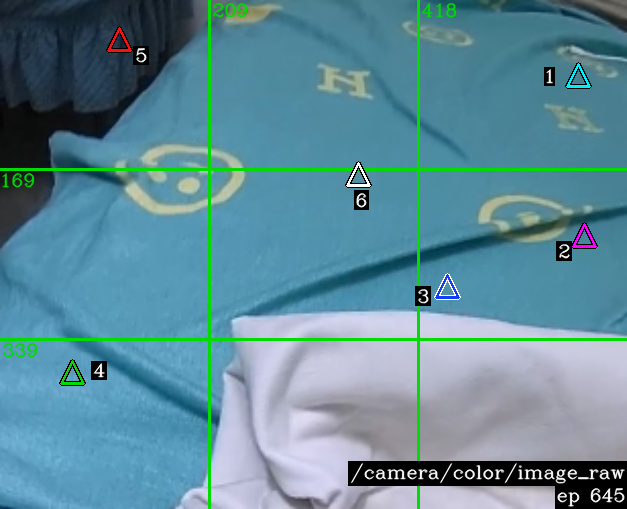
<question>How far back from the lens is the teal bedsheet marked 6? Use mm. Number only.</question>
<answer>367</answer>
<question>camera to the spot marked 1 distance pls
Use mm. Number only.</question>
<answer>613</answer>
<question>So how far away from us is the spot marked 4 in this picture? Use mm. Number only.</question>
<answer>229</answer>
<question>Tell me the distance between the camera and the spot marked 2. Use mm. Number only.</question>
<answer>348</answer>
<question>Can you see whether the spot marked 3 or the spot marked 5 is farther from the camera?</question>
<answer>spot marked 5</answer>
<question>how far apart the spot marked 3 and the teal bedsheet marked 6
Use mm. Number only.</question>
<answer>104</answer>
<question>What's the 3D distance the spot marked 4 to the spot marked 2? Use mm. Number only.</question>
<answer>280</answer>
